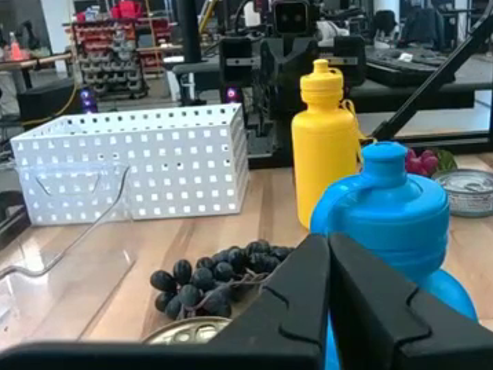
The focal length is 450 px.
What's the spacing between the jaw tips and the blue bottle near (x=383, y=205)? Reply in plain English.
The Euclidean distance from the gripper fingertips to the blue bottle near (x=383, y=205) is 76 millimetres.
